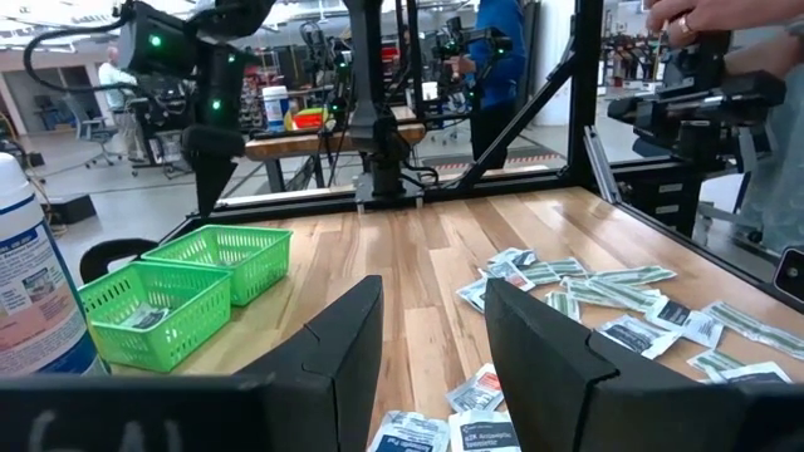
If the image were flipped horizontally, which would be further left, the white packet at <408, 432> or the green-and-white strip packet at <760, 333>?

the green-and-white strip packet

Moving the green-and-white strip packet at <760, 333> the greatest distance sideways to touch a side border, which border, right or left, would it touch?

left

